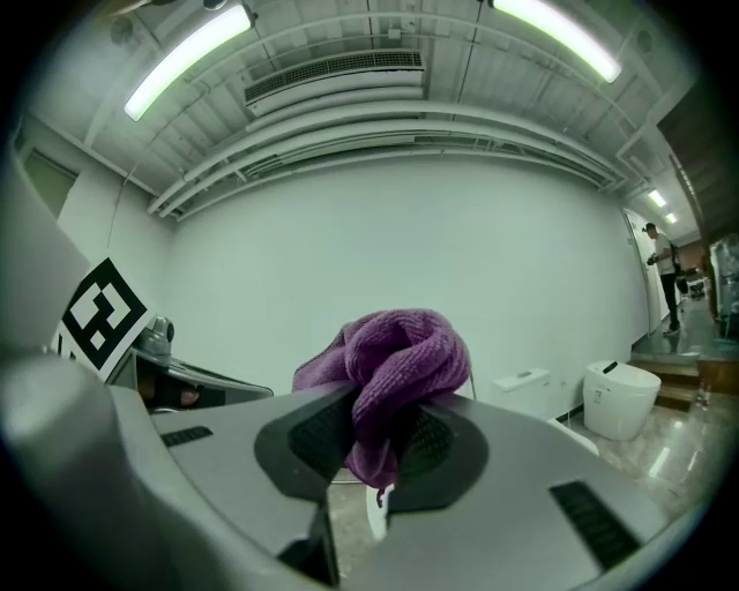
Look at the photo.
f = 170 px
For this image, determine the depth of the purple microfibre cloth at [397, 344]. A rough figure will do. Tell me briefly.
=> Roughly 0.1 meters.
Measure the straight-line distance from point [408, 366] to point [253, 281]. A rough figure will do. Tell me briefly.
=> ~1.7 meters
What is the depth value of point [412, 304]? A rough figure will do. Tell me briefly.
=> 1.2 meters from the camera.
